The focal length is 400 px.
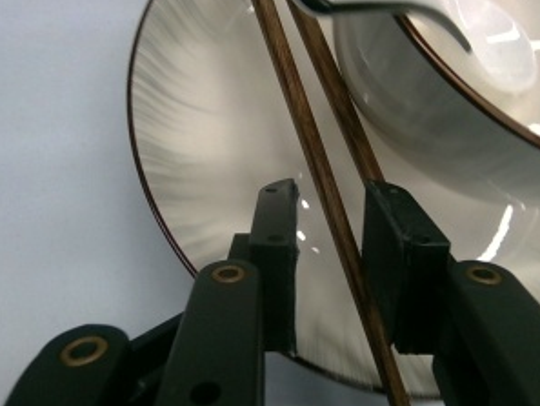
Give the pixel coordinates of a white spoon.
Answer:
(379, 8)

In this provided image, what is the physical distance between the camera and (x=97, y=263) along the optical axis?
13.3 centimetres

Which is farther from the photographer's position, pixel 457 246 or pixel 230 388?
pixel 457 246

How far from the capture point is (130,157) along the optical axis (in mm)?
145

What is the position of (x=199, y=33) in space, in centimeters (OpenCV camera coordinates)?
(-2.5, -6.0, 14.2)

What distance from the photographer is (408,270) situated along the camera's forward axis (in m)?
0.074

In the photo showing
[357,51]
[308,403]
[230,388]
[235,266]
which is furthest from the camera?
[308,403]

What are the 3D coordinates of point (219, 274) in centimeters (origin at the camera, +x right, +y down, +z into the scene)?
(-0.9, 1.3, 7.3)

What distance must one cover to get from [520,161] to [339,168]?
0.069m

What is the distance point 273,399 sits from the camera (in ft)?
0.417

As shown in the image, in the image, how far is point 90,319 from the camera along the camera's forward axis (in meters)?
0.128

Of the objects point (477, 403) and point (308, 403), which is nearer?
point (477, 403)

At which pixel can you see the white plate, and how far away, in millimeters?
[206,144], 139 millimeters

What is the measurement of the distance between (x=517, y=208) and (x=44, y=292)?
0.552 ft

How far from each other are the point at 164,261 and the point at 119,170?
37 mm

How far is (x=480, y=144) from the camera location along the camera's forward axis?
8.2 cm

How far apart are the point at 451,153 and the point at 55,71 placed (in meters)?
0.141

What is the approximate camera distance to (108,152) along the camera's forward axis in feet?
0.474

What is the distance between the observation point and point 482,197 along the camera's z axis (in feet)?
0.354
